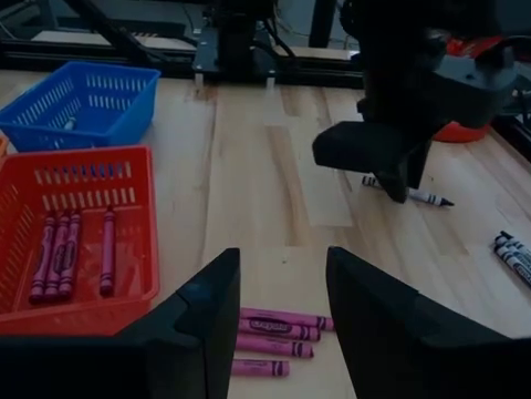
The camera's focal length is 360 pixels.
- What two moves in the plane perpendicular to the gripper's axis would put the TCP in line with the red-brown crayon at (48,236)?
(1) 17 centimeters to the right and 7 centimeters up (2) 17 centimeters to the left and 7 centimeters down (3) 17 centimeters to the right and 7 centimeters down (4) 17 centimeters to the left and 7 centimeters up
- 2
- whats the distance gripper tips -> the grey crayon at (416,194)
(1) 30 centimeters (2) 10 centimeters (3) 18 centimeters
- 1
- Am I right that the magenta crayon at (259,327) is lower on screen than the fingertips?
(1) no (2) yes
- 2
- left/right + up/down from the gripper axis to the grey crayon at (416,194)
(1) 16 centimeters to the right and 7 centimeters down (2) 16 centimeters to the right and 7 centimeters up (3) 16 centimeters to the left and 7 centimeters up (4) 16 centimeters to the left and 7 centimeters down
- 1
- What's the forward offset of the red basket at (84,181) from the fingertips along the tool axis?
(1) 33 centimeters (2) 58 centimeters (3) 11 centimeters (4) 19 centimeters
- 4
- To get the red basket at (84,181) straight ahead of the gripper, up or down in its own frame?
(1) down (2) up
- 1
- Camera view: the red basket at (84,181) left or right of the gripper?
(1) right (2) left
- 2
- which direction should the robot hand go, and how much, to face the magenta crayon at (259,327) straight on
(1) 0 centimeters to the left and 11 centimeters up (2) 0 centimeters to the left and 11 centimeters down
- 2
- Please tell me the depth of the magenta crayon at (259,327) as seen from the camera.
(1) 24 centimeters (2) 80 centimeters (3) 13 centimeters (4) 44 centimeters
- 1
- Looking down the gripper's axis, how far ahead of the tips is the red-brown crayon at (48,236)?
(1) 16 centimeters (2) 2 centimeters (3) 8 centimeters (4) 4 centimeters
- 1
